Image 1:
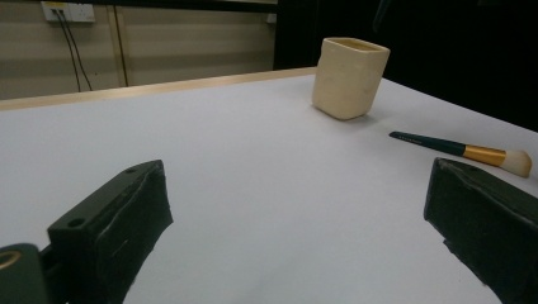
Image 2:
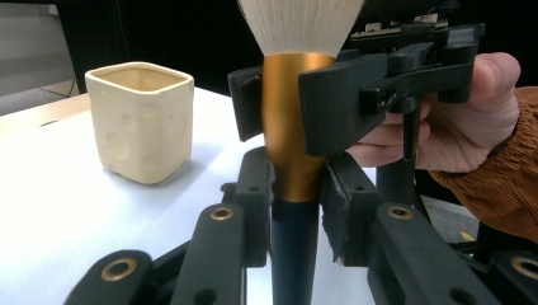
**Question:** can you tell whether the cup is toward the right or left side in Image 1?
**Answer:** Right.

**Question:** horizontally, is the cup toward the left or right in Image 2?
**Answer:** Left.

